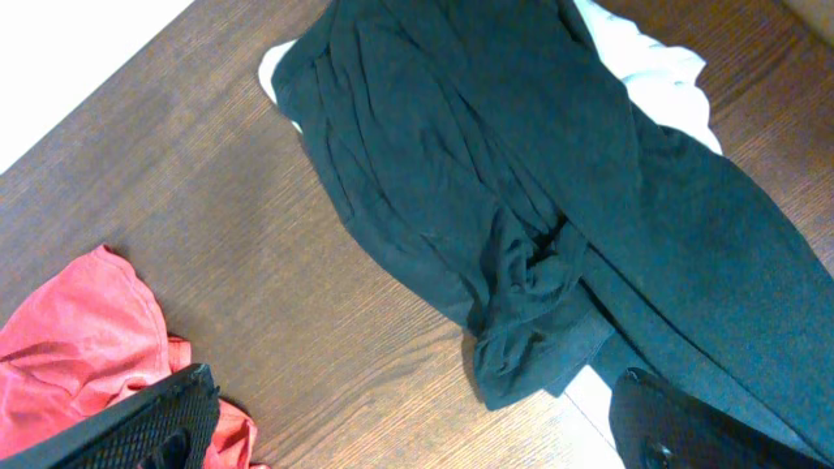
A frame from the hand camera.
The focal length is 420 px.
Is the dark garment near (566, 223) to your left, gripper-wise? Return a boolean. False
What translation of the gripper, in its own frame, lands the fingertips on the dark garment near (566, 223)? 122 mm right, 64 mm down, 243 mm forward
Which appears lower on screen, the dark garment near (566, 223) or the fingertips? The fingertips
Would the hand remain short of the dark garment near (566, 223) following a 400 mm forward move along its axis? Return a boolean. False
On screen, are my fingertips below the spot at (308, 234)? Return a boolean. True
